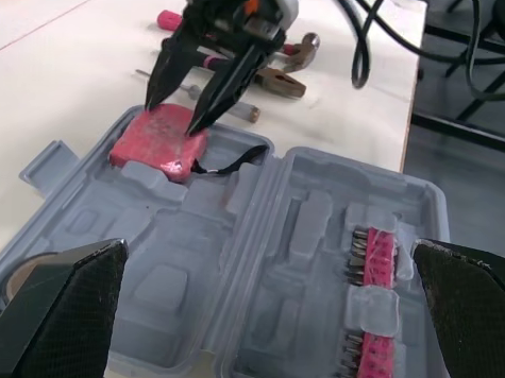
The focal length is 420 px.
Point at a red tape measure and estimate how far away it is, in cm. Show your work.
Position in the image: (160, 142)
Opposite edges: (127, 129), (203, 150)
Size in pixels = √((203 − 127)² + (150 − 129)²) = 79 px
Physical size ≈ 5.9 cm
Depth = focal length × physical size ÷ size in pixels = 420 × 5.9 ÷ 79 = 31.4 cm
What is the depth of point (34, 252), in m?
0.239
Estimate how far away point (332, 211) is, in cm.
28.6
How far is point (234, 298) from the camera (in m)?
0.222
